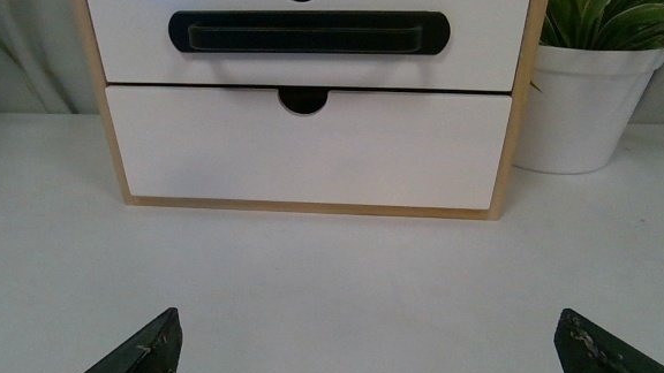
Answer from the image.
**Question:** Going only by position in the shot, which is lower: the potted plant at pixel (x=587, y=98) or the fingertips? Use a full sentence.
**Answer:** In the shot, the fingertips appear lower than the potted plant at pixel (x=587, y=98).

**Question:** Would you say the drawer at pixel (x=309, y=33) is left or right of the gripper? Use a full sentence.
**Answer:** For alignment with the drawer at pixel (x=309, y=33), the direction of travel is left.

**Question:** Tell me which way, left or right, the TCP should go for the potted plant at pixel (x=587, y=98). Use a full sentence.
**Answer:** Relative to my fingers, the potted plant at pixel (x=587, y=98) is on my right.

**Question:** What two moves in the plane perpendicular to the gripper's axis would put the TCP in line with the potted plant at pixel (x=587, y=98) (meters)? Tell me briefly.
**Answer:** Move 0.245 m to the right and 0.050 m down.

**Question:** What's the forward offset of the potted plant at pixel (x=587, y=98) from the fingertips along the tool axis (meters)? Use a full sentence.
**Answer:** The forward offset of the potted plant at pixel (x=587, y=98) from the gripper's fingertips along the gripper's axis is 0.361 m.

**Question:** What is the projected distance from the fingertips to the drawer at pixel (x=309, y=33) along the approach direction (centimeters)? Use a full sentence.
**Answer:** Counting only the direction the gripper points, the drawer at pixel (x=309, y=33) is ahead of the jaw tips by 26.1 cm.

